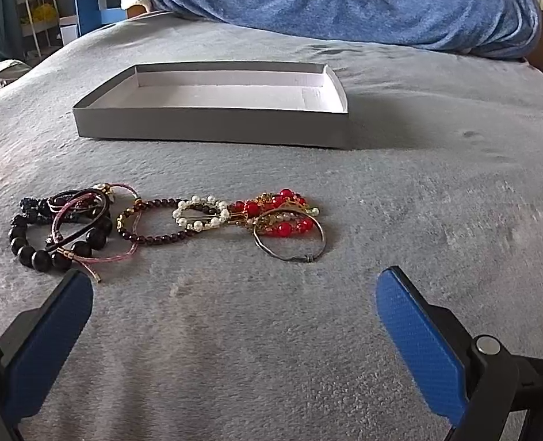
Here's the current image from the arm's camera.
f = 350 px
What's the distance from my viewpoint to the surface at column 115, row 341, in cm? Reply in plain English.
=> Looking through the camera, the surface at column 115, row 341 is about 16.7 cm away.
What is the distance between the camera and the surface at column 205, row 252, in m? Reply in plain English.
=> The surface at column 205, row 252 appears at a camera distance of 0.229 m.
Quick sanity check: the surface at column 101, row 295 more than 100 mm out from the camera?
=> yes
